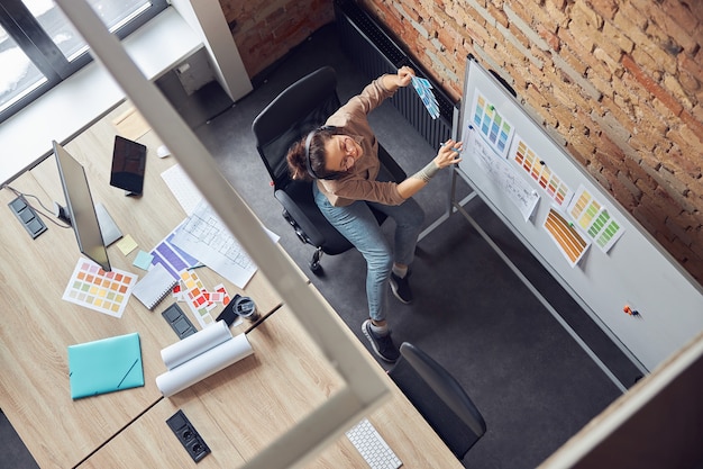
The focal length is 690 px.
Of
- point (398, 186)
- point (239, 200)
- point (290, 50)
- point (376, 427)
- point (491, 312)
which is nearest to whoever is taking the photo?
point (239, 200)

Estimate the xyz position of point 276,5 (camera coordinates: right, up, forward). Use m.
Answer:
(-0.40, 1.23, 3.73)

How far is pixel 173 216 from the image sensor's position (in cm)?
289

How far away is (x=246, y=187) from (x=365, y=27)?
107 centimetres

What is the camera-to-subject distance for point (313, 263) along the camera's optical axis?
11.7ft

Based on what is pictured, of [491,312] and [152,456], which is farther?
[491,312]

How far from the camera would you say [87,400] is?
8.63ft

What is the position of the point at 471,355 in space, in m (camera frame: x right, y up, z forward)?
(0.58, -0.59, 3.38)

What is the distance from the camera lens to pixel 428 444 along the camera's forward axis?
7.86 ft

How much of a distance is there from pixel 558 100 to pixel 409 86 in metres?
1.07

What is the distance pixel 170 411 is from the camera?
2.58 m

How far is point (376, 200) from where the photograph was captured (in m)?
2.91

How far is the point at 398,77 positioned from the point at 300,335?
117 cm

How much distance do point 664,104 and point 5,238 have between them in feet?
8.38

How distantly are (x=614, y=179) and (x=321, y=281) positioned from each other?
1586 mm

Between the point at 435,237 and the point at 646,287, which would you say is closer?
the point at 646,287

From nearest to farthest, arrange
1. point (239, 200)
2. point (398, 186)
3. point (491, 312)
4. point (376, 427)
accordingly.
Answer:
1. point (239, 200)
2. point (376, 427)
3. point (398, 186)
4. point (491, 312)

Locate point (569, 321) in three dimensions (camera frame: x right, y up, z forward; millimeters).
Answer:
(1073, -425, 3402)

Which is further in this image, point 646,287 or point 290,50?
point 290,50

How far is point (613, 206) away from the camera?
90.0 inches

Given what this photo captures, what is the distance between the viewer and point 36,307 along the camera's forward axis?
278 centimetres

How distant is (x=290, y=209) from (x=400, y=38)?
45.3 inches

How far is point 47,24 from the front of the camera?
346 centimetres
